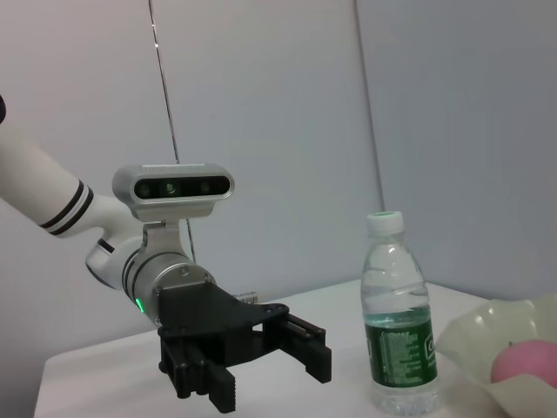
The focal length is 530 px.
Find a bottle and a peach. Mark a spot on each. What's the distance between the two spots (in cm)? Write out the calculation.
Bottle: pixel (398, 323), depth ≈ 45.6 cm
Peach: pixel (524, 360), depth ≈ 42.5 cm
Offset in the image plane ≈ 9.6 cm
Depth offset = 45.6 − 42.5 = 3.1 cm
Total distance = √(offset in the image plane² + depth offset²) = √(9.6² + 3.1²) = 10.1 cm
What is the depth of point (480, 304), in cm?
73.6
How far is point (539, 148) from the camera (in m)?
0.641
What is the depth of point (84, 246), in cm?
80.3
